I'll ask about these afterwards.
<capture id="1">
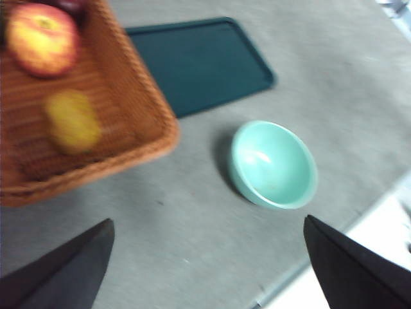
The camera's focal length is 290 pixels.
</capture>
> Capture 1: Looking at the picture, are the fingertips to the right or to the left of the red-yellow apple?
right
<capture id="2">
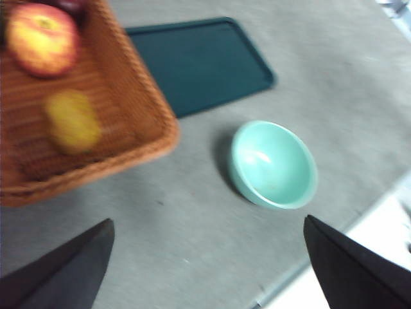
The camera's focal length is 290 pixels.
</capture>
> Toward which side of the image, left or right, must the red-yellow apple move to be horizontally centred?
right
